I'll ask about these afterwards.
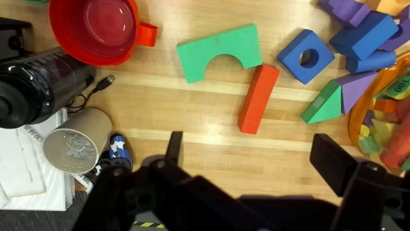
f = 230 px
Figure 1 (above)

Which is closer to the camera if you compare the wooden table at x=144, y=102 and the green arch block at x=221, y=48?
The green arch block
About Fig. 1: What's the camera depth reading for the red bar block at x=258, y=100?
48.2 cm
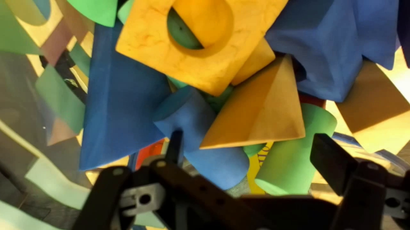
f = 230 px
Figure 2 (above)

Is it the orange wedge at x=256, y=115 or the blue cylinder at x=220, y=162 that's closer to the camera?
The orange wedge
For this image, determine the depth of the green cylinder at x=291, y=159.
17.4 cm
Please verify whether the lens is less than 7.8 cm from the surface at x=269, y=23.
Nope
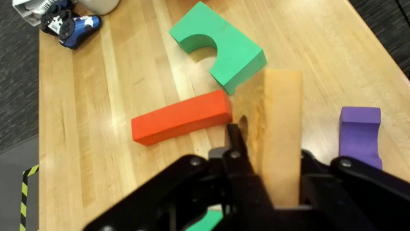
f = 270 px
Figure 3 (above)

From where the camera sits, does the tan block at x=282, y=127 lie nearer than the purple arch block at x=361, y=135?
Yep
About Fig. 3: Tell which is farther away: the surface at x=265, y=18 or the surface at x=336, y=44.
The surface at x=265, y=18
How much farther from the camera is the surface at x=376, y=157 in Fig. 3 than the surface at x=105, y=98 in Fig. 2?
13.2 cm
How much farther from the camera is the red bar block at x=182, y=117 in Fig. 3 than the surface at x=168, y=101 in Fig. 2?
21.8 cm
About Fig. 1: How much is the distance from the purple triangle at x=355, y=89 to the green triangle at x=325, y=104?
6.6 cm
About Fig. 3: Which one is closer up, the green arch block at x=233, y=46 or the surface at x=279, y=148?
The surface at x=279, y=148
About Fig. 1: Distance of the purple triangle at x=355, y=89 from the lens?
48.8 cm
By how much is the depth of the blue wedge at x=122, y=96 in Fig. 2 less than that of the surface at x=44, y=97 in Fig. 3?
41.7 cm
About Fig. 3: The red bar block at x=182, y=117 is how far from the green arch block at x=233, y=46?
12.6 cm
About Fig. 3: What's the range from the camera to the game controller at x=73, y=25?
53.9 cm
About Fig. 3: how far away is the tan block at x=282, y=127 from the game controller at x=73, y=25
54.8 cm
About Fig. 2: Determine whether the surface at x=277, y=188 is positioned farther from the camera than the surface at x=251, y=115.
Yep
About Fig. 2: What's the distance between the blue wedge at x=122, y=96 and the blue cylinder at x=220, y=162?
8.3 cm
